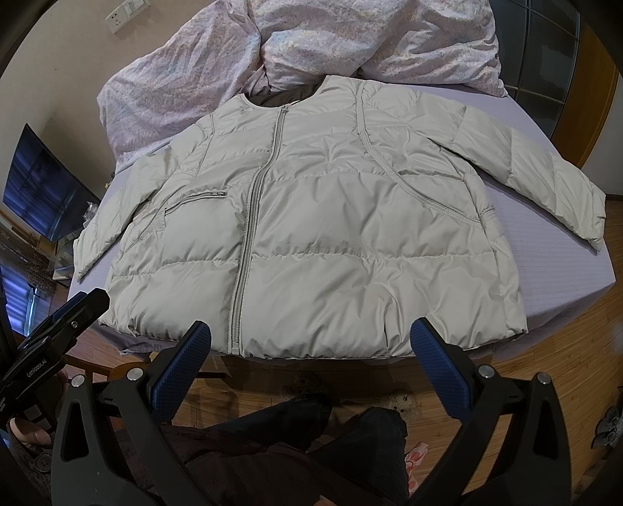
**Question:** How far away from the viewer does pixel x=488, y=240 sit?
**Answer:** 8.6in.

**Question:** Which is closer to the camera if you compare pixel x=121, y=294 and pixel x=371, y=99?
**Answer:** Pixel x=121, y=294.

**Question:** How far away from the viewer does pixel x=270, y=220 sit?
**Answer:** 11.0in.

